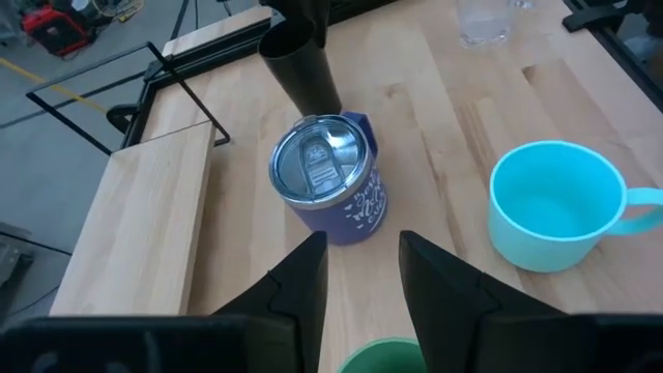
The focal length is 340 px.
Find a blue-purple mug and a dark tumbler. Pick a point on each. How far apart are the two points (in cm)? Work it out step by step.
Blue-purple mug: at (325, 179), depth ≈ 30.6 cm
Dark tumbler: at (291, 65), depth ≈ 39.7 cm
Offset across the image ≈ 14.4 cm
Depth offset = 39.7 - 30.6 = 9.1 cm
Straight-line distance = √(offset across the image² + depth offset²) = √(14.4² + 9.1²) = 17.0 cm
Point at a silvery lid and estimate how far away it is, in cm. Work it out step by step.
Pixel: (318, 160)
Opposite edges: (286, 198), (355, 124)
Apparent span = √((355 - 286)² + (198 - 124)²) = 101 px
Physical span ≈ 9.8 cm
Depth = focal length · physical span / apparent span = 340 · 9.8 / 101 = 33.0 cm
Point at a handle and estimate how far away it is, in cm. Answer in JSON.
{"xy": [640, 196], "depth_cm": 23.2}
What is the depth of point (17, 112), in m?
2.988
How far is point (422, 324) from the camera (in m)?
0.086
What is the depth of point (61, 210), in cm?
198.6
